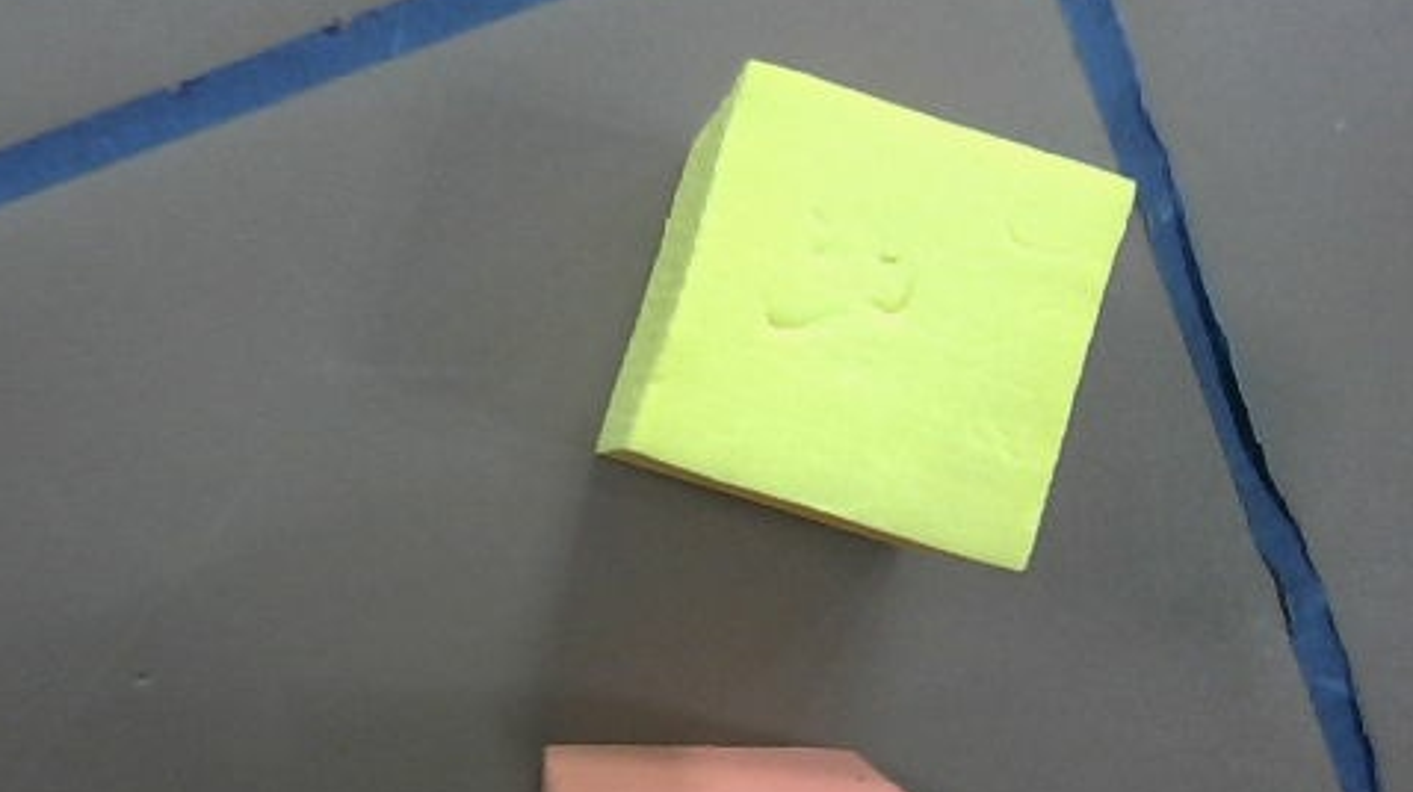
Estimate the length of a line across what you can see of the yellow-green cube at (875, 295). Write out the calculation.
Physical span: about 6.0 cm
Edges: (809, 515), (930, 117)
Apparent span = sqrt((930 - 809)^2 + (515 - 117)^2) = 416 px
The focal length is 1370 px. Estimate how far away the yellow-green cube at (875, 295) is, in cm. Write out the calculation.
Distance = focal length * physical span / apparent span = 1370 * 6.0 / 416 = 19.8 cm
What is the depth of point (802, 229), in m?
0.20
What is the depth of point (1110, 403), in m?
0.26
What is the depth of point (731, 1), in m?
0.26
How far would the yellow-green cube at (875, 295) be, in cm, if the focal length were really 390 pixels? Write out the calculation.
Distance = focal length * physical span / apparent span = 390 * 6.0 / 416 = 5.6 cm
